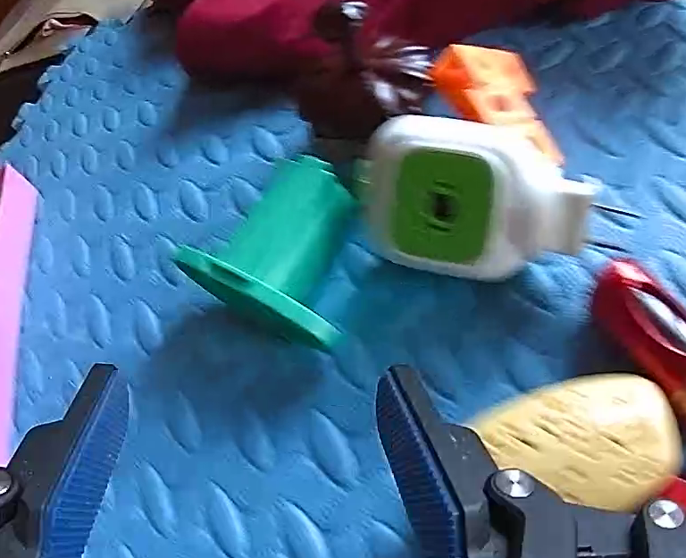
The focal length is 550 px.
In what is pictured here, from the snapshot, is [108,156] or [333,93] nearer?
[333,93]

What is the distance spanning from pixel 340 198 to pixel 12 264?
0.19m

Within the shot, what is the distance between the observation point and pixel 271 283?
18.5cm

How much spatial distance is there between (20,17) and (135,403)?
74.7 cm

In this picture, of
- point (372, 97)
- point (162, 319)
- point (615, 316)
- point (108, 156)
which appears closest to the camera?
point (615, 316)

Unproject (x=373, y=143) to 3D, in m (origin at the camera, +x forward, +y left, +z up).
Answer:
(0.185, -0.011, 0.046)

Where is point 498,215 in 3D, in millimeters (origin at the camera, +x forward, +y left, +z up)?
(167, -49, 19)

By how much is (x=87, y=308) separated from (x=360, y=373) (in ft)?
0.48

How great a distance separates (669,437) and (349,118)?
16.7 centimetres

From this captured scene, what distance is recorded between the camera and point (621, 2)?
231 mm

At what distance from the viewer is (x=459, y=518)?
78 mm

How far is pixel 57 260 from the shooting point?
0.28m

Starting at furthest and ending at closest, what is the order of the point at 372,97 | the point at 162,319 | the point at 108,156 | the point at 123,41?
1. the point at 123,41
2. the point at 108,156
3. the point at 162,319
4. the point at 372,97

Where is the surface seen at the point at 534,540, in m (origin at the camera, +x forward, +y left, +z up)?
(0.071, -0.029, -0.038)

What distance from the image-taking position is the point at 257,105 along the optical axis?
0.29m

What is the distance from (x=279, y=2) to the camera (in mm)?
270

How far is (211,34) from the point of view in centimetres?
26.9

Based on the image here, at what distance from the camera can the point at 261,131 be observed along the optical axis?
276mm

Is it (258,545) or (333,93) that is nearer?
(258,545)

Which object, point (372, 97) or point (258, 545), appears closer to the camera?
point (258, 545)

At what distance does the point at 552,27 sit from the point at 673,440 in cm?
21.2

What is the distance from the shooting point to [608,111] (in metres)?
0.22

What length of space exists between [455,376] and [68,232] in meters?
0.23
